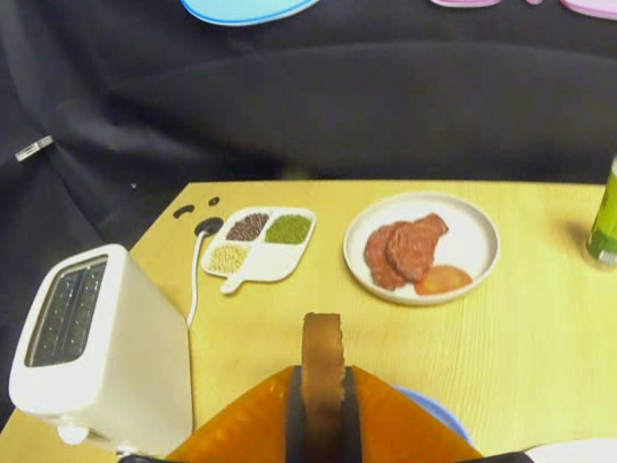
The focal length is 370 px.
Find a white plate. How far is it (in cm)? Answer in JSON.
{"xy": [467, 248], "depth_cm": 46.4}
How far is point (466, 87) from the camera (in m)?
0.51
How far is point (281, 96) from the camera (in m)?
0.61
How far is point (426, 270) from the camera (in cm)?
43.0
